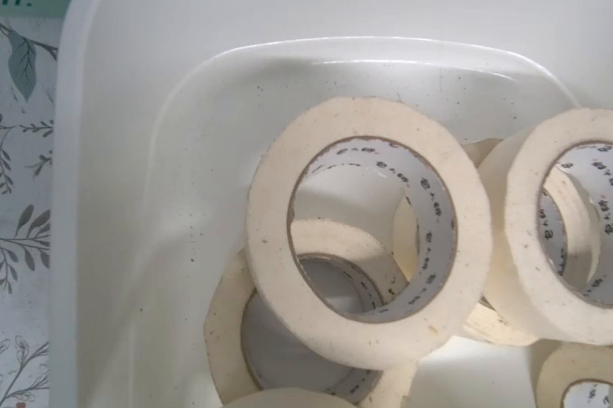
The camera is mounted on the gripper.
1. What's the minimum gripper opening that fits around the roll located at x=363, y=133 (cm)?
11.4 cm
